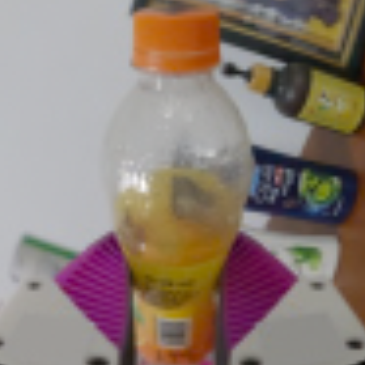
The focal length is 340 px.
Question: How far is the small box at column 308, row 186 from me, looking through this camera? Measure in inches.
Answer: 15.5

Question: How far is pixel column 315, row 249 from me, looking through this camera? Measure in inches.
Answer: 16.2

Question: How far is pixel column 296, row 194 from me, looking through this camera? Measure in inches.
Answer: 15.5

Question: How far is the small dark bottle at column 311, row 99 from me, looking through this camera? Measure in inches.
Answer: 15.3

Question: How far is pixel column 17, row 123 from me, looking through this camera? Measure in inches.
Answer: 23.3

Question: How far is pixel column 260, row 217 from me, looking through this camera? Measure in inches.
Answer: 26.9

